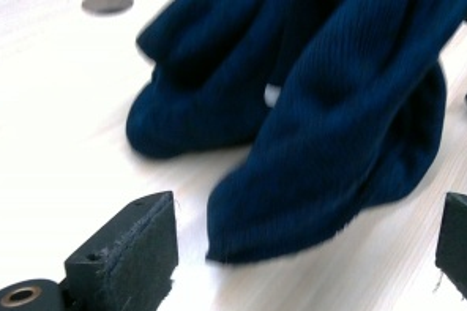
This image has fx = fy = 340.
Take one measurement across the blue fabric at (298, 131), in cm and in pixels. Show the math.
True size ~ 20.5 cm
Edges: (127, 131), (440, 131)
Apparent size = 440 - 127 = 313 px
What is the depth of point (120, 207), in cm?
20.3
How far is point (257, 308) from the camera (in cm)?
17.5
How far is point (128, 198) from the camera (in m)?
0.208
